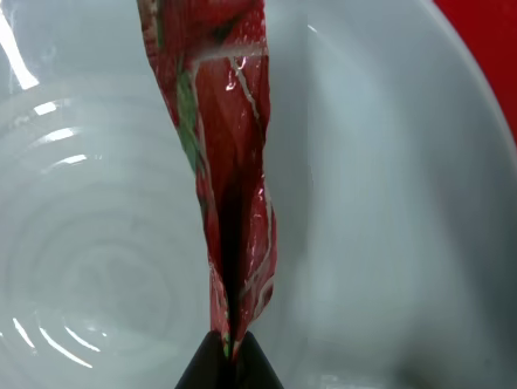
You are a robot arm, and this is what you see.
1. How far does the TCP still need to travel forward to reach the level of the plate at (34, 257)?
1.5 centimeters
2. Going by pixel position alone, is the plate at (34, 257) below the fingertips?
No
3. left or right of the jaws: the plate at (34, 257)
Left
